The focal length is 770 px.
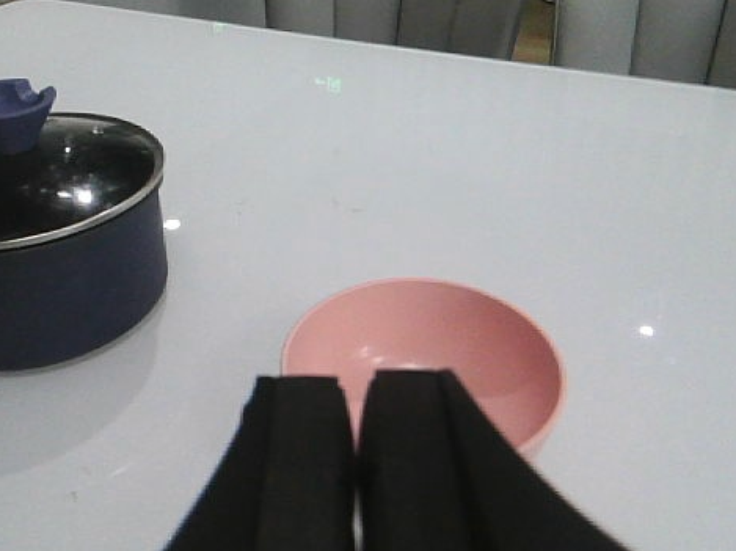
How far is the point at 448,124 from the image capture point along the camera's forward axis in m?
0.74

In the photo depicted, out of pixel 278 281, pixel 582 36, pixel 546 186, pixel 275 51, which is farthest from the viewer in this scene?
pixel 582 36

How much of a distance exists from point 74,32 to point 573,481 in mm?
844

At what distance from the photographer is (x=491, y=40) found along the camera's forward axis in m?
1.24

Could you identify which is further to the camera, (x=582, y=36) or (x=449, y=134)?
(x=582, y=36)

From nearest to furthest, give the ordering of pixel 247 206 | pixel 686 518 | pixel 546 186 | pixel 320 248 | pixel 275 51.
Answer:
pixel 686 518
pixel 320 248
pixel 247 206
pixel 546 186
pixel 275 51

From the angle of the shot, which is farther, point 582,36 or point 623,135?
point 582,36

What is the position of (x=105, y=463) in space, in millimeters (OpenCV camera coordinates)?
(-131, 94, 391)

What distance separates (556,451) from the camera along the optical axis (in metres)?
0.41

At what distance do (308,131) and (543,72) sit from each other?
302 mm

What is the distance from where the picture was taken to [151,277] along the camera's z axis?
46.6 centimetres

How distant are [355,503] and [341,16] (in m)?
1.40

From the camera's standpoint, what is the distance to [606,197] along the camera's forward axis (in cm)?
63.0

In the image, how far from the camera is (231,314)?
1.606 ft

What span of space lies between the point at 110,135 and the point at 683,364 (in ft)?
1.25

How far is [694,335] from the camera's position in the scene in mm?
488

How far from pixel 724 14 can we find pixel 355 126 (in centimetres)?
75.3

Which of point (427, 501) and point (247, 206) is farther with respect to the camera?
point (247, 206)

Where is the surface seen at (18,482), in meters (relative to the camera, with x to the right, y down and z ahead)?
(-0.170, 0.100, 0.380)

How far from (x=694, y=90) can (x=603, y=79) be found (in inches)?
3.61

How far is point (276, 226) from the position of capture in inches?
22.74

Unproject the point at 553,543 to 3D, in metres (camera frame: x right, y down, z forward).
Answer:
(0.018, 0.025, 0.077)

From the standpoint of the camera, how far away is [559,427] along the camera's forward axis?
0.42 metres
